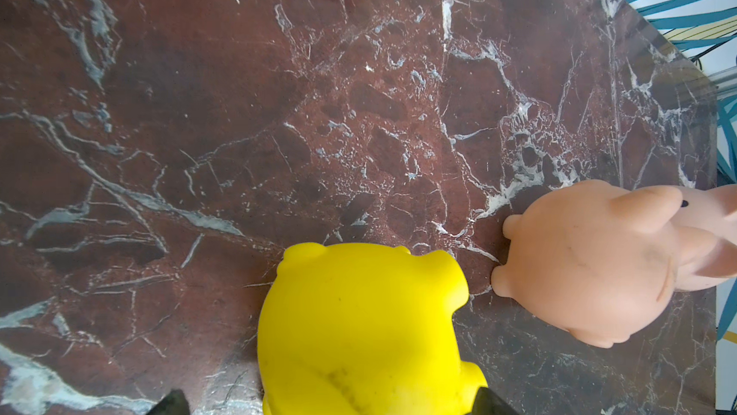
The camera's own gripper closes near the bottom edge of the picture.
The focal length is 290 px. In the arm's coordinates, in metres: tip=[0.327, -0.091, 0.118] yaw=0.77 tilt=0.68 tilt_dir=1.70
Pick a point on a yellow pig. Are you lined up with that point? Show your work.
Yellow pig: pixel (359, 359)
Where the gripper would land if lowered straight down: (298, 368)
Offset right in the picture ~ 0.020 m
Offset up in the picture ~ 0.005 m
Picture right, in the arm's axes = (cos(yaw), sin(yaw)) = (cos(0.77), sin(0.77)) = (0.718, 0.696)
Picture up, in the arm's axes = (-sin(yaw), cos(yaw)) = (-0.696, 0.718)
Move = offset right * picture right + offset up * picture up = 0.020 * (0.718, 0.696) + 0.005 * (-0.696, 0.718) = (0.011, 0.018) m
New position = tip + move = (0.327, -0.091) + (0.011, 0.018) = (0.338, -0.073) m
Distance to move = sqrt(0.011**2 + 0.018**2) = 0.021 m
Lined up (within 0.02 m)? 0.021 >= 0.02, so no
